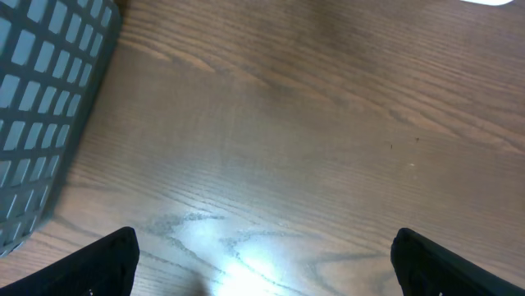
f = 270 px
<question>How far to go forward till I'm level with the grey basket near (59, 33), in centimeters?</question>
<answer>Counting only the direction the gripper points, the grey basket near (59, 33) is ahead of the jaw tips by 19 centimeters.</answer>
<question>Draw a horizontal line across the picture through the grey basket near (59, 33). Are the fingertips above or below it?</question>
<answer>In the picture, the fingertips are below the grey basket near (59, 33).</answer>
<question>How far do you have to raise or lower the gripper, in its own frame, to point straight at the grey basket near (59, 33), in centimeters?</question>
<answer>The up/down offset of the grey basket near (59, 33) from the tool axis, in the end effector's frame, is 6 centimeters up.</answer>
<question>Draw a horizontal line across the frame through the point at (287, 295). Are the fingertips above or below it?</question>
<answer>In the frame, the fingertips are above the point at (287, 295).</answer>
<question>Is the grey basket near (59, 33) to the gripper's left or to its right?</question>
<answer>Relative to the gripper, the grey basket near (59, 33) is on the left.</answer>
